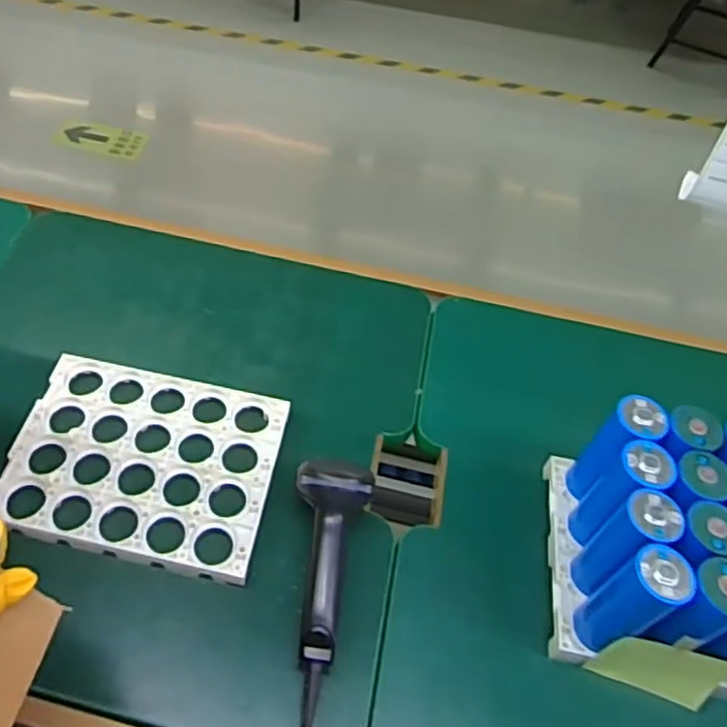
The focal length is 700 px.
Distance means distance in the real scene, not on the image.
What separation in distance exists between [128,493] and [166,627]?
11.7 cm

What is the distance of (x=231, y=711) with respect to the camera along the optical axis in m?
0.548

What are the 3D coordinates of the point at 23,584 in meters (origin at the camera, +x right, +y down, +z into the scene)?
(-0.195, 0.125, 0.395)

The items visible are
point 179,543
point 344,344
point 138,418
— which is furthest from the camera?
point 344,344

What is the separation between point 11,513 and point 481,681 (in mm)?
422

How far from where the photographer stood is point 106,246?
2.560 ft

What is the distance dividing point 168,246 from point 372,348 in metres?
0.267

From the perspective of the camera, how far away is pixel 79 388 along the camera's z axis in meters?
0.679

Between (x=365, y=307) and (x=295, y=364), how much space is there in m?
0.119

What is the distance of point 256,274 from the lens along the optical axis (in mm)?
810

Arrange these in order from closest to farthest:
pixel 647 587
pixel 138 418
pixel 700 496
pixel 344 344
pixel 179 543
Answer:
pixel 647 587
pixel 700 496
pixel 179 543
pixel 138 418
pixel 344 344

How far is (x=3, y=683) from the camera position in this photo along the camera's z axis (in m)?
0.397

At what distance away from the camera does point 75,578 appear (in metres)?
0.588

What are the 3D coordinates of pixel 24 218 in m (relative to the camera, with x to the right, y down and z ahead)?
(-0.427, -0.183, 0.830)

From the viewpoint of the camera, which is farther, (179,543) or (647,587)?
(179,543)

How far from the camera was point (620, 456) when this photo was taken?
0.574 m

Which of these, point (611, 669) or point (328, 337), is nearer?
point (611, 669)

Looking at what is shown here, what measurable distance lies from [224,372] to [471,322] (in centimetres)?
29.5

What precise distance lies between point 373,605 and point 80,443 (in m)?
0.298

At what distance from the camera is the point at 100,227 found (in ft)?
2.627

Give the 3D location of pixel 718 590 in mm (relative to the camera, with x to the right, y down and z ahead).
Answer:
(233, 148, 502)

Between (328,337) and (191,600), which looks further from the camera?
(328,337)

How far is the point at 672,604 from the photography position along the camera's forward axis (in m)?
0.497
